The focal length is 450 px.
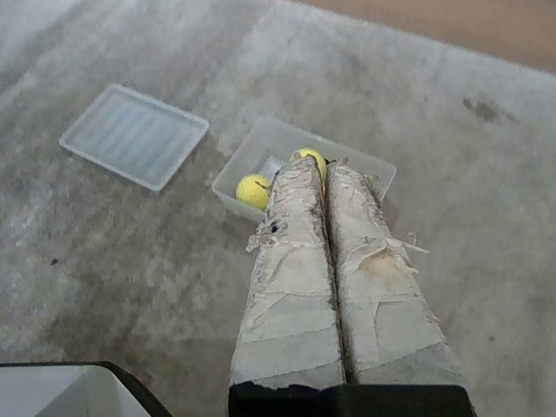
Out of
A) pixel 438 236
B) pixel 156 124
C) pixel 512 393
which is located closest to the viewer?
pixel 512 393

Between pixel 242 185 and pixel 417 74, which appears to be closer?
pixel 242 185

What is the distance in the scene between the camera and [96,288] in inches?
30.04

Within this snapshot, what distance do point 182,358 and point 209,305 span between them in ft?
0.295

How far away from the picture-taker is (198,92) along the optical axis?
95.9cm

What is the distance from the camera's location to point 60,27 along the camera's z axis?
1.112 m

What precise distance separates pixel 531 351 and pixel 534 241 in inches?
7.17

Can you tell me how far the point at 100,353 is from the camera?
0.709 meters

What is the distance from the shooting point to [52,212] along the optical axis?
845 mm

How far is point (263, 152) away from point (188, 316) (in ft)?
1.111

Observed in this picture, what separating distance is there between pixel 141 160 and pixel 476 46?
759mm

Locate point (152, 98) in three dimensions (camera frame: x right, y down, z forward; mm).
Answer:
(-273, -240, 962)

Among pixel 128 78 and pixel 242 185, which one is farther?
pixel 128 78

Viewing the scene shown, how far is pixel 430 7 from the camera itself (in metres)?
1.032

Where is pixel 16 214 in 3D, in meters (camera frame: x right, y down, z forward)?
(-0.502, 0.010, 0.851)

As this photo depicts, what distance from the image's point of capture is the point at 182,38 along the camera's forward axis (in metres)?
1.050

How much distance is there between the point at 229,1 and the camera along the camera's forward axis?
1.104m

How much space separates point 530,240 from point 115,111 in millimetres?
843

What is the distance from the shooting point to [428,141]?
0.843 meters

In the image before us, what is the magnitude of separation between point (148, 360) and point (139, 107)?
528 millimetres

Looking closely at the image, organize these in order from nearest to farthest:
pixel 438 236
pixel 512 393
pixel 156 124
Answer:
pixel 512 393, pixel 438 236, pixel 156 124

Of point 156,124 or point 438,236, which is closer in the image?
point 438,236

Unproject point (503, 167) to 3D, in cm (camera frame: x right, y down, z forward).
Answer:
(41.2, -7.4, 79.9)
